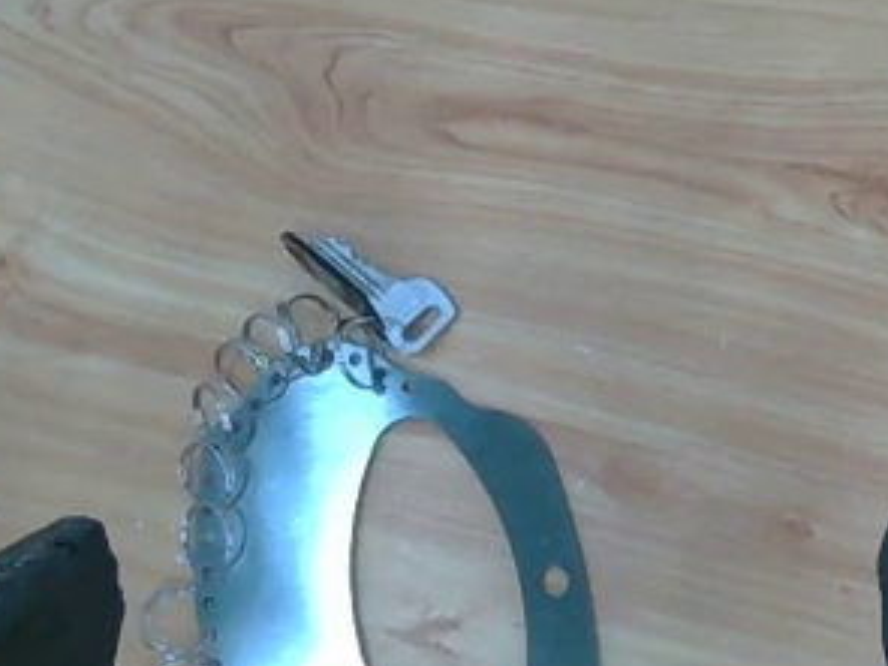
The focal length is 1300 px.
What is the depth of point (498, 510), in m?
0.39
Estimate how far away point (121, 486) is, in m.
0.41
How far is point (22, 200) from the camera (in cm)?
44.1
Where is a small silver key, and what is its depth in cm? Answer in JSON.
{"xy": [392, 299], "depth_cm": 40.1}
